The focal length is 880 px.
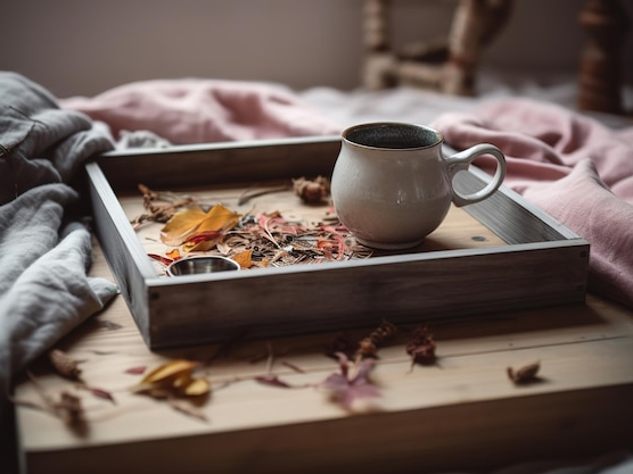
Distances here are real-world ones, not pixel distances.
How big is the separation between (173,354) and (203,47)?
1852 mm

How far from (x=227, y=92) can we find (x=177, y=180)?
38 centimetres

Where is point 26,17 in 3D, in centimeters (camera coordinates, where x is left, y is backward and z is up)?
(78, -234, 59)

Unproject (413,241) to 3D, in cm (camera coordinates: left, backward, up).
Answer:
(-11, -99, -1)

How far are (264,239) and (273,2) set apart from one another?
1643 mm

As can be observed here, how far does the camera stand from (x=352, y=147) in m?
0.95

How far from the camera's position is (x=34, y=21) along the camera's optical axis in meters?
2.35

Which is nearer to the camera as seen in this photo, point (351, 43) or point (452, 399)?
point (452, 399)

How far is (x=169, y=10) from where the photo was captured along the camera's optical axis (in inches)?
96.7

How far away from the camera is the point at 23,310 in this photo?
80cm

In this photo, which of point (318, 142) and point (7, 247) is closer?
point (7, 247)

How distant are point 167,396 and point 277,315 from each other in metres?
0.14

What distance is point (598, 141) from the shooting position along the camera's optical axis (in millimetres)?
1378

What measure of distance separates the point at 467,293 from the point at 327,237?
22cm

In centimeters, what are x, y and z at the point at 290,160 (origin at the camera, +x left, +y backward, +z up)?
(4, -128, 11)

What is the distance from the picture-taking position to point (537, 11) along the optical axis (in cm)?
275

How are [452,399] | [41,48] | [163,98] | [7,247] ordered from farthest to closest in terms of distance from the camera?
1. [41,48]
2. [163,98]
3. [7,247]
4. [452,399]

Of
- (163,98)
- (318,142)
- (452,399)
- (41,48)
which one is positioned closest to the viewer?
(452,399)

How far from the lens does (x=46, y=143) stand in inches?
45.0

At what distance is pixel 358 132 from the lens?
3.29 ft

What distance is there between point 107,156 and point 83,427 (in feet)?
1.94

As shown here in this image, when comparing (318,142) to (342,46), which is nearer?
(318,142)

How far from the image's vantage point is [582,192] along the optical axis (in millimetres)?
1057
